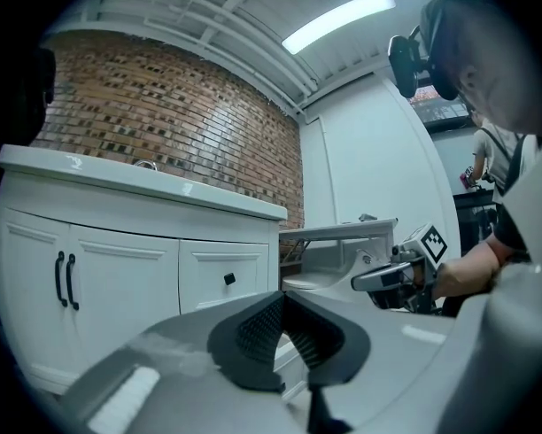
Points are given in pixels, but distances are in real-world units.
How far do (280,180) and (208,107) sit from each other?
896mm

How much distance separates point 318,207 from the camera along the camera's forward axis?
1.333 metres

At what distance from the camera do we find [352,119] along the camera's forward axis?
120.2 cm

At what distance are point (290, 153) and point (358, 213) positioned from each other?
974mm

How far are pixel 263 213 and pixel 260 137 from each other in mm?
1058

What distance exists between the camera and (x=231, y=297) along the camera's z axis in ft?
1.177

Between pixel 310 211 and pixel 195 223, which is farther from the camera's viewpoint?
pixel 310 211

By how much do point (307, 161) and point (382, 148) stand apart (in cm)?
82.9

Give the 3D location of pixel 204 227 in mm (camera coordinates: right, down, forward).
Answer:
(-184, 27, 347)

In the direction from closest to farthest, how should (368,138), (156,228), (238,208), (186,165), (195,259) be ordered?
(156,228) → (195,259) → (238,208) → (186,165) → (368,138)

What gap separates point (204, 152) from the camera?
0.818 meters

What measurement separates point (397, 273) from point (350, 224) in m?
0.443

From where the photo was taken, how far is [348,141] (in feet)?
3.980

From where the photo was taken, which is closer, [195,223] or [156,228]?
[156,228]

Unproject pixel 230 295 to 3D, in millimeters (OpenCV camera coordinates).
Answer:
(-123, 234, 359)

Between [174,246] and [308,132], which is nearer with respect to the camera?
[174,246]

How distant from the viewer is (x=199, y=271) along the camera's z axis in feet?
1.044

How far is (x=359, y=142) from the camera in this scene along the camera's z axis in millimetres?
1133

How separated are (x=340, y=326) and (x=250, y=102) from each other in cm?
171.3

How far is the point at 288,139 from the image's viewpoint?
1479mm

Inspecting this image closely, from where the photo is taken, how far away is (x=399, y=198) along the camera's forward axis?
826 mm

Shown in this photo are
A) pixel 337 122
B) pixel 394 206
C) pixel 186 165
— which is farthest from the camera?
pixel 337 122

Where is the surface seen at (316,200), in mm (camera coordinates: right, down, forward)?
(481, -176, 1360)
